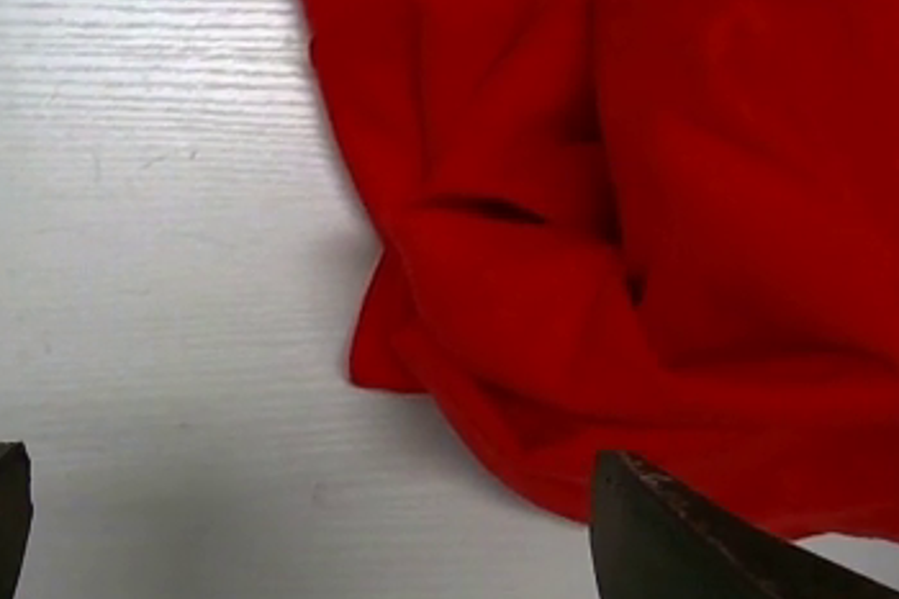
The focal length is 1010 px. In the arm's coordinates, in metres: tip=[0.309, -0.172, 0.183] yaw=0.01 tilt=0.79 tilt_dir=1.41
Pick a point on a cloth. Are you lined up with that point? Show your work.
Cloth: pixel (687, 142)
Spot straight below the gripper: (233, 352)
Offset right in the image: about 0.096 m
Offset up in the image: about 0.057 m
Image right, in the arm's axes = (cos(yaw), sin(yaw)) = (cos(0.01), sin(0.01)) = (1.000, 0.010)
Image up, in the arm's axes = (-sin(yaw), cos(yaw)) = (-0.010, 1.000)
Move = offset right * image right + offset up * image up = 0.096 * (1.000, 0.010) + 0.057 * (-0.010, 1.000) = (0.095, 0.058) m
New position = tip + move = (0.309, -0.172) + (0.095, 0.058) = (0.404, -0.114) m
Distance to move = sqrt(0.095^2 + 0.058^2) = 0.111 m
Lined up (within 0.02 m)? 0.111 >= 0.02, so no
